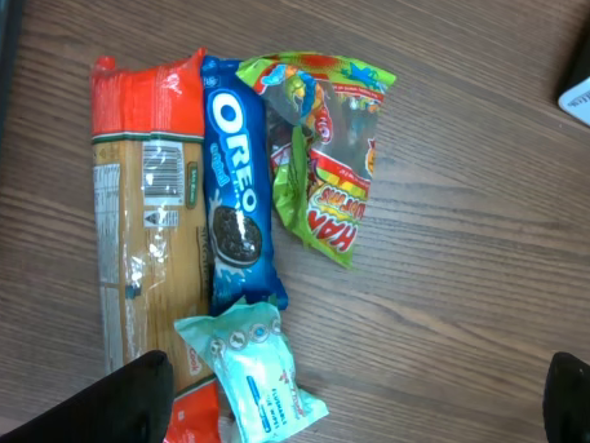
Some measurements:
Looking at the image, the gummy bag near x=322, y=89 is positioned relative to the blue Oreo pack near x=236, y=173 in this vertical direction: up.
Side of the gummy bag near x=322, y=89 the gripper is on (as seen in the image): right
In the image, the sideways direction toward the teal wipes pack near x=239, y=341 for the gripper is left.
For the blue Oreo pack near x=236, y=173 to line up with the gripper, a person would need to move it in this view to the right.
